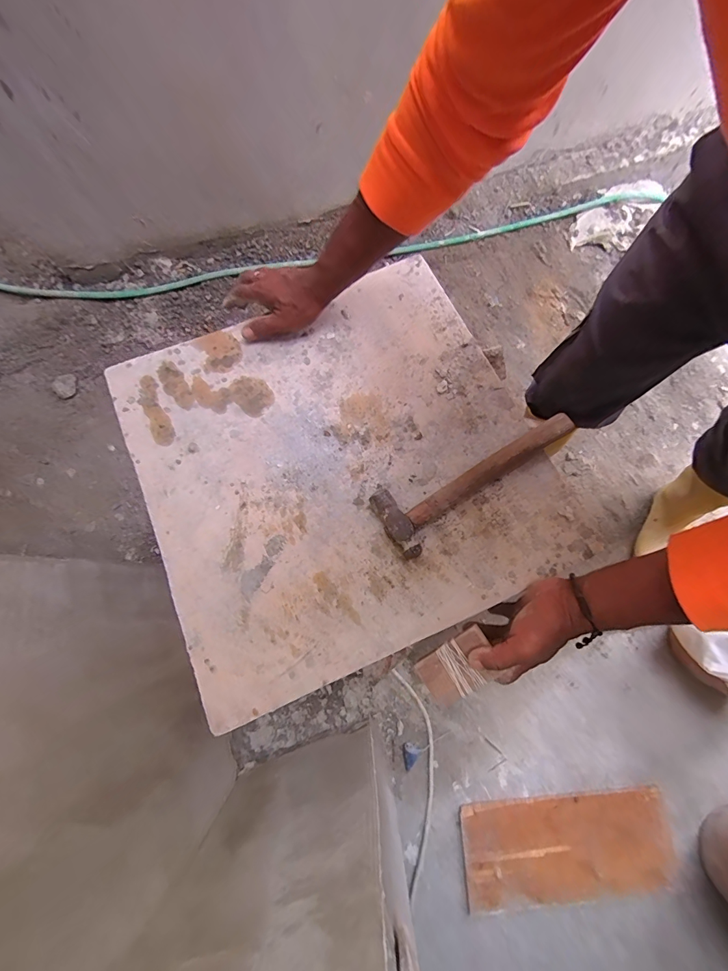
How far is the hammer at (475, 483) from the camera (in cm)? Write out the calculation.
Edges: (395, 548), (562, 414)
True size across the view ~ 26.9 cm
Size in the image = sqrt((562 - 395)**2 + (548 - 414)**2) = 214 px
Focal length ~ 380 px
Distance from the camera = focal length * true size / size in the image = 380 * 26.9 / 214 = 47.8 cm
